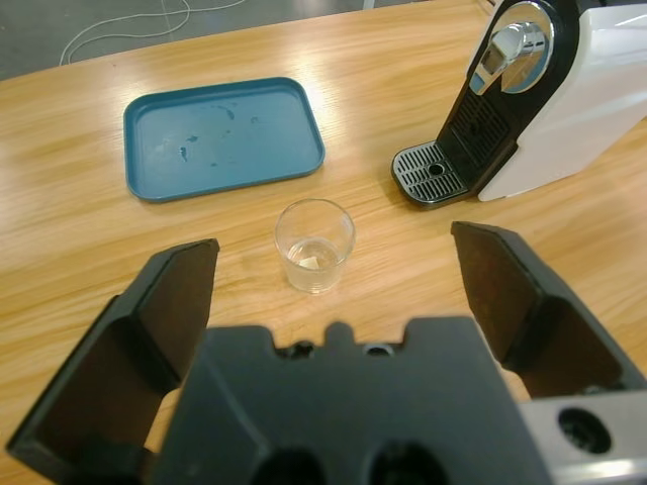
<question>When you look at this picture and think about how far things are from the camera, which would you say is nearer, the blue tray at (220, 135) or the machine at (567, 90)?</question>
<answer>the machine</answer>
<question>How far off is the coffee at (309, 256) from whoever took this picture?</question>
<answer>343 mm</answer>
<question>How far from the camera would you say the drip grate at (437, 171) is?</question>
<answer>376 mm</answer>
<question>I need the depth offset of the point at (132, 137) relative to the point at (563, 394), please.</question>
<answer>313 mm</answer>
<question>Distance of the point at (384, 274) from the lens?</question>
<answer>343 mm</answer>
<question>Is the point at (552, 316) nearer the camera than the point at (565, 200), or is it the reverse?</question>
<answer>the point at (552, 316)</answer>
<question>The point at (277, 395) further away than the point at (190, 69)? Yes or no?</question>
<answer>no</answer>
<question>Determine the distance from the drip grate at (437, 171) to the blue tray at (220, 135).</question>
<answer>284 mm</answer>
